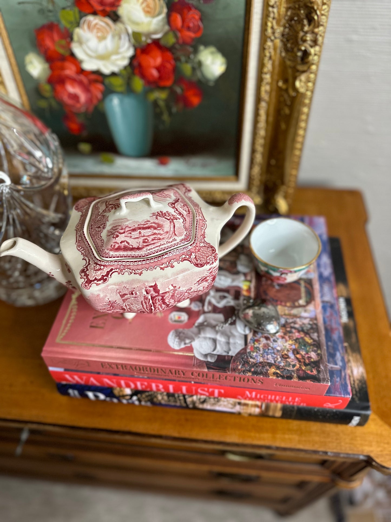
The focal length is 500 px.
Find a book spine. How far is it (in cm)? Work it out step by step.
Position in the image: (213, 403)
Endpoints: (59, 389), (365, 418)
Span in pixels = sqrt((365 - 59)**2 + (418 - 389)**2) = 307 px
Physical span ~ 33.1 cm
Depth = focal length * physical span / span in pixels = 500 * 33.1 / 307 = 53.9 cm
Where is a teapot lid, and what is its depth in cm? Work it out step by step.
Position in the image: (141, 232)
Endpoints: (76, 240), (206, 225)
Span in pixels = sqrt((206 - 76)**2 + (240 - 225)**2) = 131 px
Physical span ~ 12.0 cm
Depth = focal length * physical span / span in pixels = 500 * 12.0 / 131 = 45.8 cm
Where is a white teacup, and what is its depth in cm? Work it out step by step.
Position in the image: (283, 248)
Endpoints: (249, 247), (320, 249)
Span in pixels = sqrt((320 - 249)**2 + (249 - 247)**2) = 71 px
Physical span ~ 8.2 cm
Depth = focal length * physical span / span in pixels = 500 * 8.2 / 71 = 57.7 cm
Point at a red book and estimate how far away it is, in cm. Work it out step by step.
Position in the image: (213, 334)
Endpoints: (44, 346), (340, 328)
Span in pixels = sqrt((340 - 44)**2 + (346 - 328)**2) = 297 px
Physical span ~ 30.5 cm
Depth = focal length * physical span / span in pixels = 500 * 30.5 / 297 = 51.3 cm
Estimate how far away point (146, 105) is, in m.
0.58
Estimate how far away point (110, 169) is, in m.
0.65
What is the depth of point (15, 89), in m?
0.59
